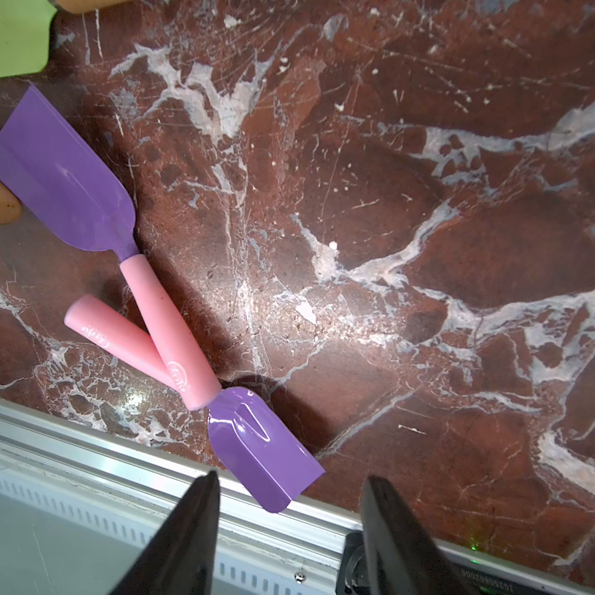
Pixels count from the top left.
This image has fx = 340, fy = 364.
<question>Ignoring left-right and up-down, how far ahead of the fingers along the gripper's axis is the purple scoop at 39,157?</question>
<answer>approx. 15.8 centimetres</answer>
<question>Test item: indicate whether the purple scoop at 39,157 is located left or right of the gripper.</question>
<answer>left</answer>
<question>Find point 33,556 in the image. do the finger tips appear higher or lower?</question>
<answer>higher</answer>
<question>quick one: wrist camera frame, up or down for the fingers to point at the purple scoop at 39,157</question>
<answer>up</answer>
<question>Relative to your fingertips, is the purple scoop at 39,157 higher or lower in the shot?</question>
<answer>higher</answer>
